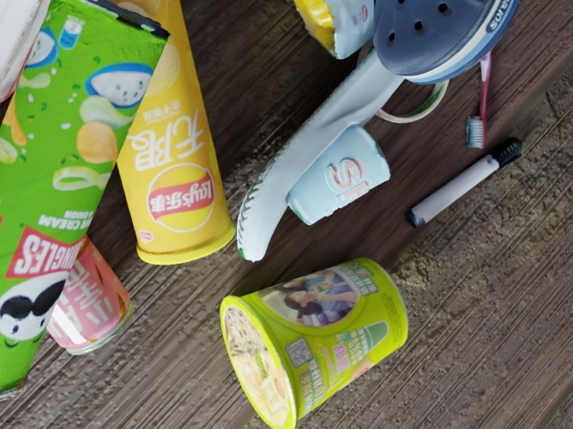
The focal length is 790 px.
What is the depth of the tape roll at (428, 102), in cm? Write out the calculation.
Opposite edges: (356, 60), (440, 102)
True size across the line of sight ≈ 7.9 cm
Size in pixels = sqrt((440 - 356)^2 + (102 - 60)^2) = 94 px
Depth = focal length * true size / size in pixels = 790 * 7.9 / 94 = 66.4 cm
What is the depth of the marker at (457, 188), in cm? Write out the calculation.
Opposite edges: (408, 223), (521, 141)
True size across the line of sight ≈ 12.6 cm
Size in pixels = sqrt((521 - 408)^2 + (223 - 141)^2) = 140 px
Depth = focal length * true size / size in pixels = 790 * 12.6 / 140 = 71.1 cm
